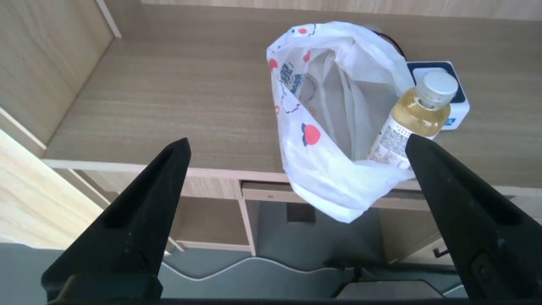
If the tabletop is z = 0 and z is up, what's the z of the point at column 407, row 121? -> 13.0 cm
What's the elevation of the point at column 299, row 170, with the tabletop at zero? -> 6.0 cm
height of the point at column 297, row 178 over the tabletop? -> 4.8 cm
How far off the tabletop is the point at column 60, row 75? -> 4.8 cm
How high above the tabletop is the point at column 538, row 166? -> 0.0 cm
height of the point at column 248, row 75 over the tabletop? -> 0.0 cm
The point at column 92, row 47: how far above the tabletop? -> 2.9 cm
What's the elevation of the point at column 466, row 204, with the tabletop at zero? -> 30.1 cm
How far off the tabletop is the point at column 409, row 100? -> 14.6 cm
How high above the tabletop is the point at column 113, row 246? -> 30.3 cm
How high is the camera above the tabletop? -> 37.9 cm
